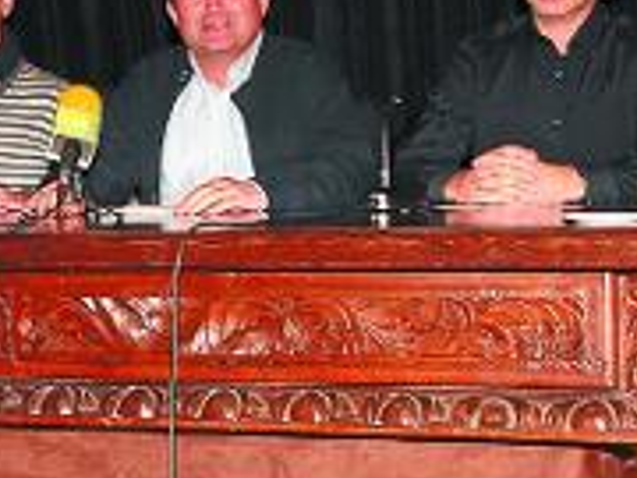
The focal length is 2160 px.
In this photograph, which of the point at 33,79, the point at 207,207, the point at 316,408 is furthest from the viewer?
the point at 33,79

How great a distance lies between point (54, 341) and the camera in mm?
2609

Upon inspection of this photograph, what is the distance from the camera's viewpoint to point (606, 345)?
2.38m

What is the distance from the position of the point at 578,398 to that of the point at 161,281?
509 mm

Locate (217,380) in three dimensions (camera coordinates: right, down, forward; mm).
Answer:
(-118, 166, 2541)

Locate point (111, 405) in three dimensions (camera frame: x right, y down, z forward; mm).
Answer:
(-244, 197, 2556)

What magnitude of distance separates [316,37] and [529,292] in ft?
8.17

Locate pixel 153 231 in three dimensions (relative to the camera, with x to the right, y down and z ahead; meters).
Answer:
(-0.19, -0.01, 2.55)

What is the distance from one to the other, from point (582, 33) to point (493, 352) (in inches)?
48.5

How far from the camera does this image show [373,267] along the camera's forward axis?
7.86ft

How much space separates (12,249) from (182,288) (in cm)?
21

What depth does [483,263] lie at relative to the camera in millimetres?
2345

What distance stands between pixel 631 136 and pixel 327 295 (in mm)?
1160

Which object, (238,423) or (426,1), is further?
(426,1)

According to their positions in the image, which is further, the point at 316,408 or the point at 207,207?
the point at 207,207

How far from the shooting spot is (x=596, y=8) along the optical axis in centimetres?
357

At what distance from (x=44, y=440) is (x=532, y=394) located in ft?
2.22

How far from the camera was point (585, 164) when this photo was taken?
11.5 feet

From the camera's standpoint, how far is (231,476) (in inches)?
104

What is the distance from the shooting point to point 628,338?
237 cm

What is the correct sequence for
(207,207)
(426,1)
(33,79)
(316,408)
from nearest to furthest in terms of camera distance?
(316,408) → (207,207) → (33,79) → (426,1)

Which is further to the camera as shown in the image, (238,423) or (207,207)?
(207,207)

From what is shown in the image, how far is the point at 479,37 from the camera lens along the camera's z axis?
12.0 ft
